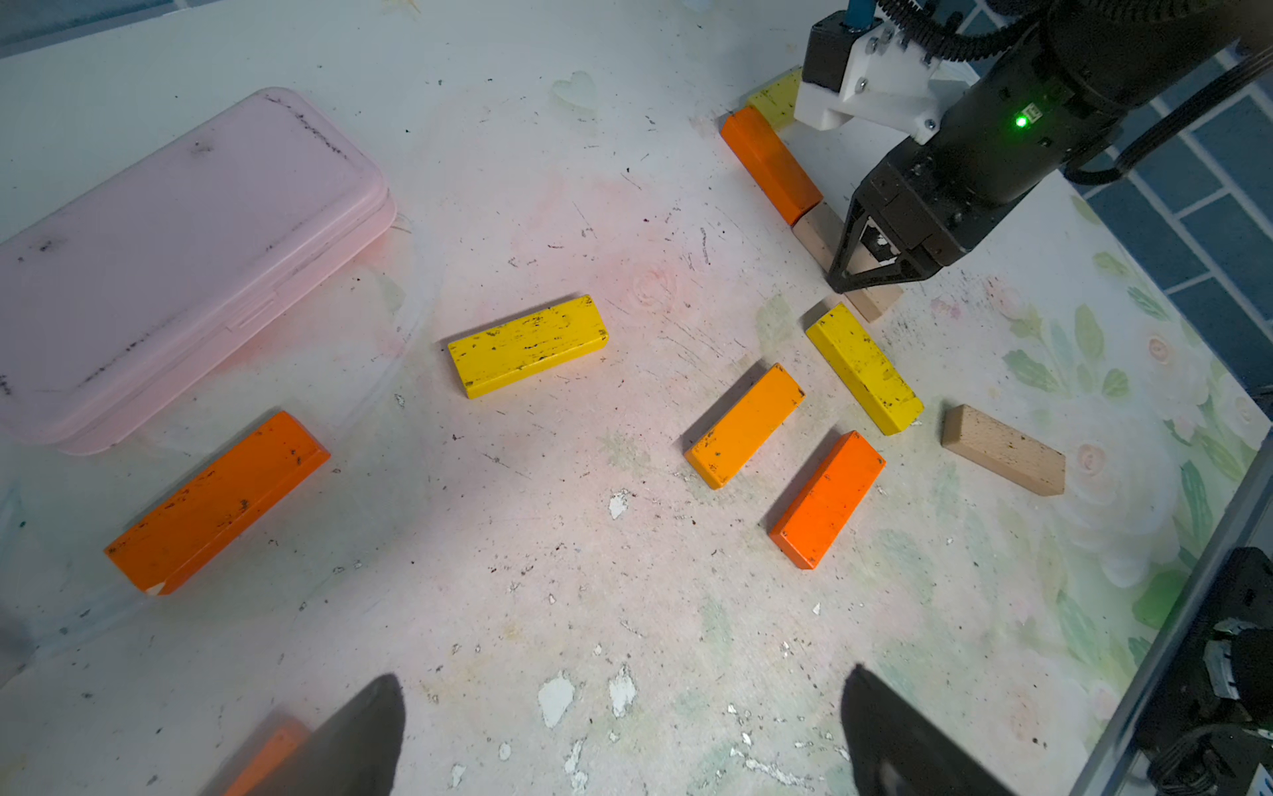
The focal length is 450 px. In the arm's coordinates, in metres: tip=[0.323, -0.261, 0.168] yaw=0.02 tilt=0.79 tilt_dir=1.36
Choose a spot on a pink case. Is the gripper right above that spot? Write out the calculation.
Pink case: pixel (173, 263)
Where the gripper would land: (559, 612)
Error right in the image ≈ -0.193 m
Error up in the image ≈ 0.153 m
Image right, in the arm's axes = (cos(yaw), sin(yaw)) = (cos(0.02), sin(0.02)) = (1.000, 0.020)
Image up, in the arm's axes = (-sin(yaw), cos(yaw)) = (-0.020, 1.000)
Move = error right * image right + error up * image up = -0.193 * (1.000, 0.020) + 0.153 * (-0.020, 1.000) = (-0.196, 0.149) m
Target = tip + move = (0.323, -0.261) + (-0.196, 0.149) = (0.127, -0.112) m
Distance to move = sqrt((-0.196)^2 + 0.149^2) = 0.246 m
Lined up (within 0.02 m)? 0.246 >= 0.02, so no
